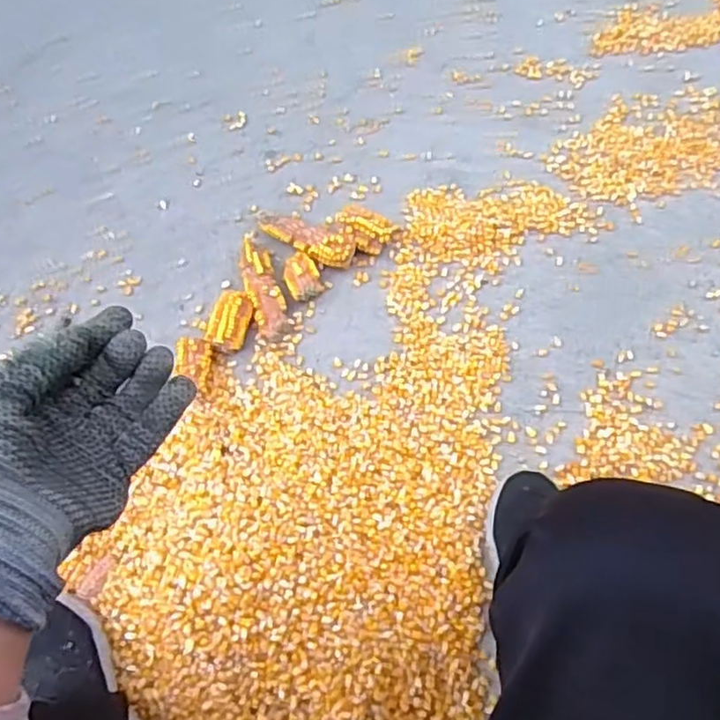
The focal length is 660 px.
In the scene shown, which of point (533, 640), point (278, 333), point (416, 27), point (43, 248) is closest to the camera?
point (533, 640)

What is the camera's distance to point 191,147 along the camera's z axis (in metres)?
0.97

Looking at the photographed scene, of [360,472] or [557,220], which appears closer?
[360,472]

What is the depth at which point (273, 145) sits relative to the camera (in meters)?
0.96

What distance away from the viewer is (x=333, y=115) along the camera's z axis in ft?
3.19

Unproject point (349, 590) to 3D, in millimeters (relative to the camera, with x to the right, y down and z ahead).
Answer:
(-11, 235, 670)

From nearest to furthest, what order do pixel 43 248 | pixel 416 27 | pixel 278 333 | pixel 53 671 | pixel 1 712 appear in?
pixel 1 712, pixel 53 671, pixel 278 333, pixel 43 248, pixel 416 27

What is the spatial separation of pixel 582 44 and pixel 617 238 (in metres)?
0.35

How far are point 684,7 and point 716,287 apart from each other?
0.50 metres

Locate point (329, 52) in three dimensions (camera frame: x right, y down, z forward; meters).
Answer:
(-0.048, -0.477, 1.020)

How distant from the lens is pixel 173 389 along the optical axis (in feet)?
1.16

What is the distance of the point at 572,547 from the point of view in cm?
29.3

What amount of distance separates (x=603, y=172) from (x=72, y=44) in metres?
0.88

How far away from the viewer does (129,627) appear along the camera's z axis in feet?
2.24

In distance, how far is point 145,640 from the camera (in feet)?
2.21

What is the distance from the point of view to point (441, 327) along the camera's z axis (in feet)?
2.69

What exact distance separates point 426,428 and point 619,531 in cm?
48.5

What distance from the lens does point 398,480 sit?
0.74 metres

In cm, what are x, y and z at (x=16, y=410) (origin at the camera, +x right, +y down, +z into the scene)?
(-15.1, 2.2, 29.0)

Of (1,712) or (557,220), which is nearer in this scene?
(1,712)

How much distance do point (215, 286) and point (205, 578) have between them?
0.38 meters

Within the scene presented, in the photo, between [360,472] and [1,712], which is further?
[360,472]

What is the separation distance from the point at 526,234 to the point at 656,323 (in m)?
0.20
